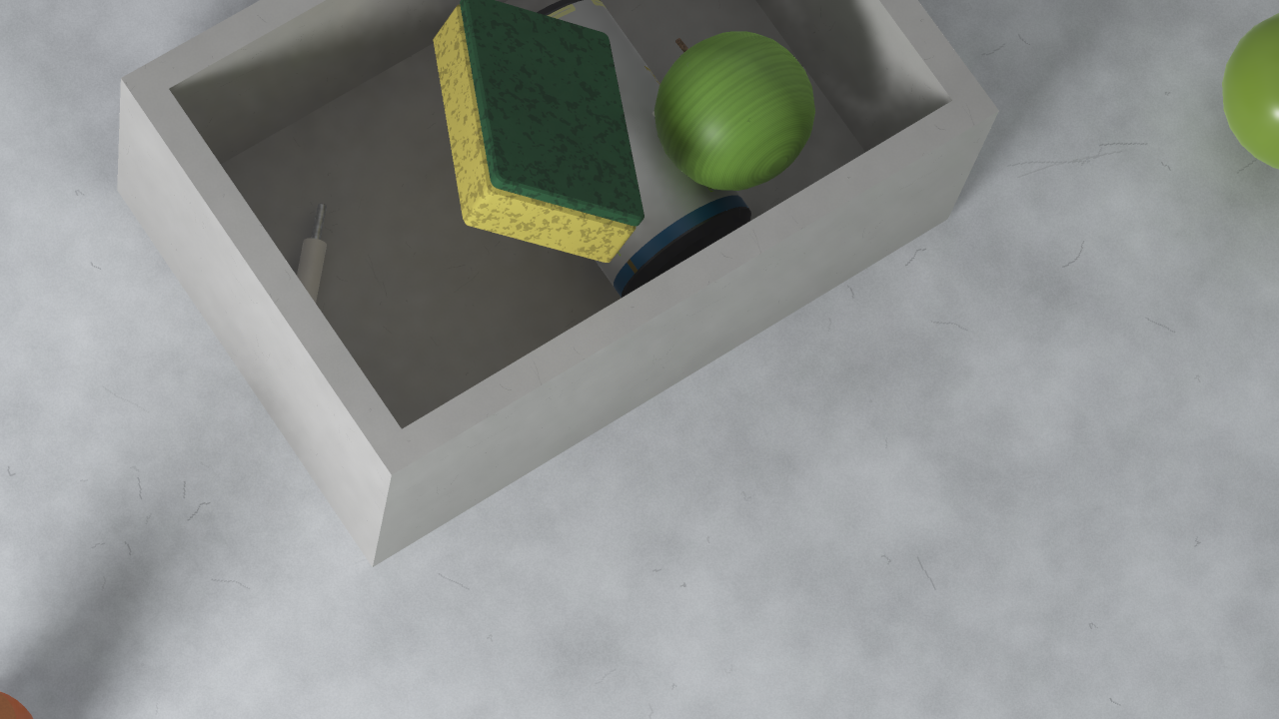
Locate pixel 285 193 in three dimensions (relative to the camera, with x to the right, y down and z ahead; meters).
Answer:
(-0.152, -0.071, 2.030)

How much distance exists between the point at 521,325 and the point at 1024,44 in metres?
0.266

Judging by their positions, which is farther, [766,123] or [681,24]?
[681,24]

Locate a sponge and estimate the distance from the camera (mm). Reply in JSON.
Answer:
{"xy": [538, 129], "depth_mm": 1909}

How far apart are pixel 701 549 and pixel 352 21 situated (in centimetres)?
26.7

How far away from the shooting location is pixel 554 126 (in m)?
1.916

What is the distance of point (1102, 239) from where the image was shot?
6.790 feet

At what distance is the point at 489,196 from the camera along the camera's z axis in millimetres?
1883

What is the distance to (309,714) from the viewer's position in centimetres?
195.4

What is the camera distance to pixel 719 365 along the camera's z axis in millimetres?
2028

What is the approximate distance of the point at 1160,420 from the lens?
2043 millimetres

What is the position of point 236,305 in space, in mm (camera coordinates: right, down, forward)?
(-166, -22, 1945)

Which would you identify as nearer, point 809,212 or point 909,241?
point 809,212

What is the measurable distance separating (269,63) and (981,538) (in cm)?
36.4

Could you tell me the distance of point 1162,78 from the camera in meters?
2.100

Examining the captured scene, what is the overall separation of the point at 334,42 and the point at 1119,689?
42.9cm

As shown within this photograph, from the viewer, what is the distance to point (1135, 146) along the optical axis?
208.7 cm
